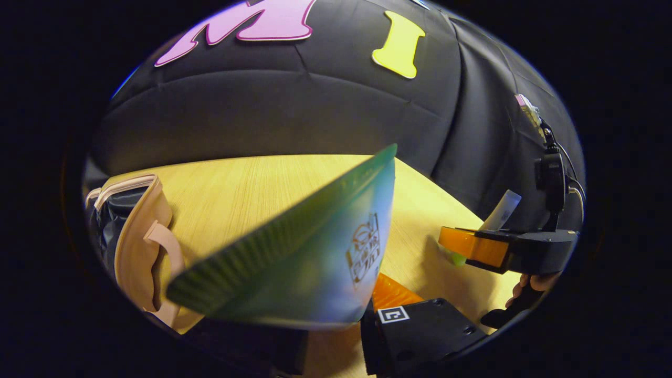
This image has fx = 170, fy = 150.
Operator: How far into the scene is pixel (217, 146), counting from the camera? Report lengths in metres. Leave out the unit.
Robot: 0.296
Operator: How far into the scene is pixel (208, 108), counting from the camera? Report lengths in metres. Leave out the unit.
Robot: 0.227
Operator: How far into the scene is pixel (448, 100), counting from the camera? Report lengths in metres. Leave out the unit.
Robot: 0.371
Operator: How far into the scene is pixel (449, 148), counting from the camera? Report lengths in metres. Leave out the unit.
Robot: 0.505
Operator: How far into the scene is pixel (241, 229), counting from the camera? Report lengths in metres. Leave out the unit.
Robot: 0.197
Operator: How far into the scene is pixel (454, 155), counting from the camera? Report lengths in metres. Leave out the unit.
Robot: 0.496
